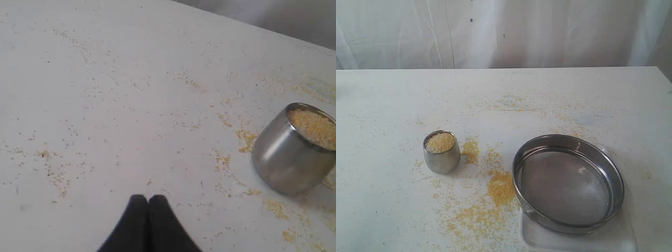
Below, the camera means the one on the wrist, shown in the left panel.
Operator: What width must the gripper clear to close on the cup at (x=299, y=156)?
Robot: 9.0 cm
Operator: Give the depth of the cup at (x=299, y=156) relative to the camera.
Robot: 30.5 cm
